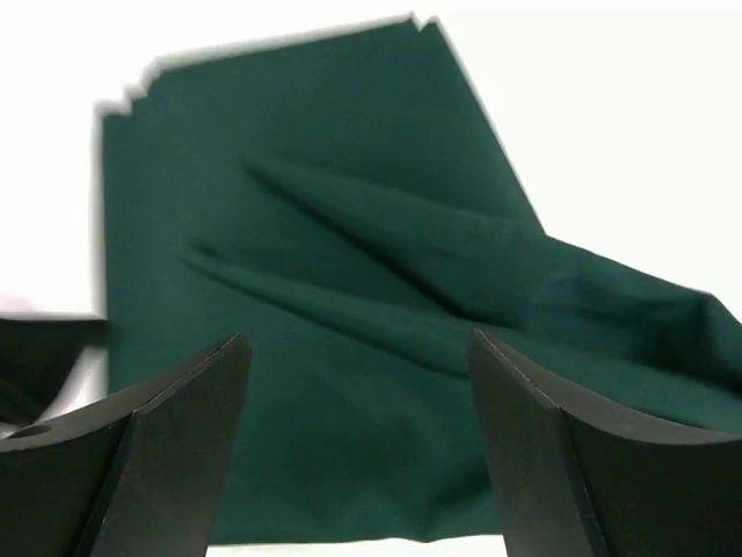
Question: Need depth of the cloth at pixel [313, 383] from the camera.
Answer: About 0.299 m.

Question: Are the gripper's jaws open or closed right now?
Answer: They are open.

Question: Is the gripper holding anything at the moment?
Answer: No, nothing is gripped between its two fingers.

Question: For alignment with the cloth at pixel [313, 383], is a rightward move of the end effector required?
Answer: No.

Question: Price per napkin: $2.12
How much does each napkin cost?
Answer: $2.12

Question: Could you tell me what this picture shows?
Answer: A dark green cloth with a few wrinkles lies on a white surface, with two dark gripper fingers in the foreground.

